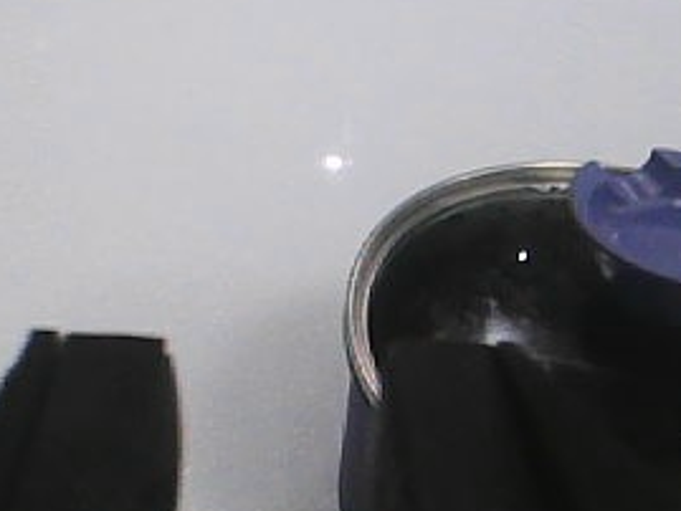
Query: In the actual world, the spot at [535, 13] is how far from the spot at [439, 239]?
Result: Around 33.1 centimeters, point to point.
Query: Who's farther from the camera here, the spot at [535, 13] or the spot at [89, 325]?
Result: The spot at [535, 13] is more distant.
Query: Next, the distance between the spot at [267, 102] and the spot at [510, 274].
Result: I get 24.6 centimeters.
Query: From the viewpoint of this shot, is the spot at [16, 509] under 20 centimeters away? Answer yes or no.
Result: yes
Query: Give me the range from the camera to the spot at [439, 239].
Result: The camera is 41.3 centimeters from the spot at [439, 239].
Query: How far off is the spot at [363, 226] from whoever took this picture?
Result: 54.5 centimeters or so.
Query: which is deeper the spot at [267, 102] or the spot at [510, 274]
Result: The spot at [267, 102] is the more distant one.
